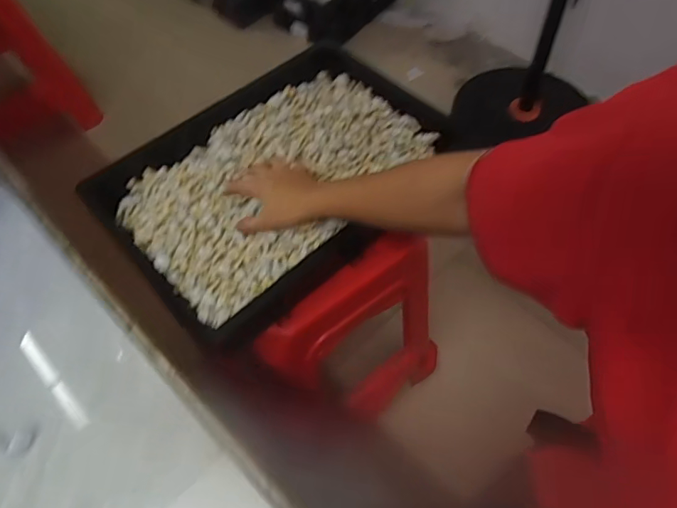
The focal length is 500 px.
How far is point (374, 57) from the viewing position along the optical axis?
5.907 ft

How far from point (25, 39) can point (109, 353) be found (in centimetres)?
163.4

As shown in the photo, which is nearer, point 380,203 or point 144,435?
point 144,435

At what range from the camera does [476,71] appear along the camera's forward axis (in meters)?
1.77

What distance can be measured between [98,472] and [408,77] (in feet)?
5.68

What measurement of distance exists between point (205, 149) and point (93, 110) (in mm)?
1379

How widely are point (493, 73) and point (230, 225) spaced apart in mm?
1401

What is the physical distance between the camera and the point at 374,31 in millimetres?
1799

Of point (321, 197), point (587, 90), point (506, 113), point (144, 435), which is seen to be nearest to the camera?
point (144, 435)

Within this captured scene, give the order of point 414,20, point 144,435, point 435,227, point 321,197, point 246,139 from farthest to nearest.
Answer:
1. point 414,20
2. point 246,139
3. point 321,197
4. point 435,227
5. point 144,435

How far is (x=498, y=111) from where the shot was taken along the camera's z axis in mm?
1554

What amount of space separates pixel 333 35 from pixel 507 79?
2.311ft

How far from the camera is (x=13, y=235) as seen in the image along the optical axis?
43.6 cm

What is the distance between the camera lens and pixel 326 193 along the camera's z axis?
0.56 metres

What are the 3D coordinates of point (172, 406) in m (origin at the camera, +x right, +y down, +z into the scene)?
(-0.115, 0.105, 0.346)

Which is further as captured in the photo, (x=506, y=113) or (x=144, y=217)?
(x=506, y=113)

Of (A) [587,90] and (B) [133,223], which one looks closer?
(B) [133,223]

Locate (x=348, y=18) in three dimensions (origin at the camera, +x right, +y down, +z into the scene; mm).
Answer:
(40, -912, 1935)

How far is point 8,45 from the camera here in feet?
5.20

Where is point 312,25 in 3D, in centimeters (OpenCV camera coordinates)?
(-10.0, -87.6, 191.8)

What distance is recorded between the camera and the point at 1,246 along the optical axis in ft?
1.42

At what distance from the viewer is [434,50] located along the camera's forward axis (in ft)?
5.95

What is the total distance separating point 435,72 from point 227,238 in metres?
1.35
